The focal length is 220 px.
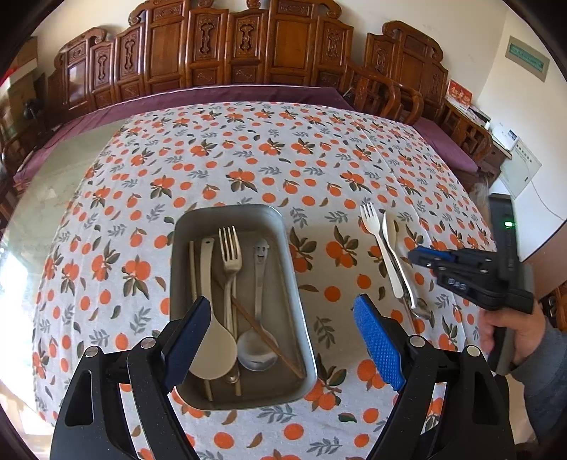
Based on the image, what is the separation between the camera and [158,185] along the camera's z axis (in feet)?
1.046

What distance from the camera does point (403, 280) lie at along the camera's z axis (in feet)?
0.874

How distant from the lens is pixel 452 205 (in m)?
0.401

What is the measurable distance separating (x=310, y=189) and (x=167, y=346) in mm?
320

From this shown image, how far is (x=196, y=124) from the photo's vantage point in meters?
0.442

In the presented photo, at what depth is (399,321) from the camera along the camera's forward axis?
0.241 m

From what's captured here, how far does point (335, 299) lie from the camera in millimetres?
251

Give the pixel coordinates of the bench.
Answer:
[289,50]

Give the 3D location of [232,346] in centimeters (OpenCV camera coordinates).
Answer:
(-4.8, 10.0, 18.5)

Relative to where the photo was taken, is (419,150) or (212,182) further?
(419,150)

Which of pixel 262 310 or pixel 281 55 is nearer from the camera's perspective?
pixel 262 310

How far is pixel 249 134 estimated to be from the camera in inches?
16.78

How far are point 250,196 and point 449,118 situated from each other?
1590mm

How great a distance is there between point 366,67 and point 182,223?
1368 millimetres

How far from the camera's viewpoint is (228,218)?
0.254 meters

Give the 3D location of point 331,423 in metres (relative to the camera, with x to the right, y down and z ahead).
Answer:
(0.052, 0.195, 0.168)

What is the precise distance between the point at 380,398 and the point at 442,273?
0.158 m

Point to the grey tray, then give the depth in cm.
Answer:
(293,283), 20.3 cm

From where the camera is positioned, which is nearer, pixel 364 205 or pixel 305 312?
pixel 305 312
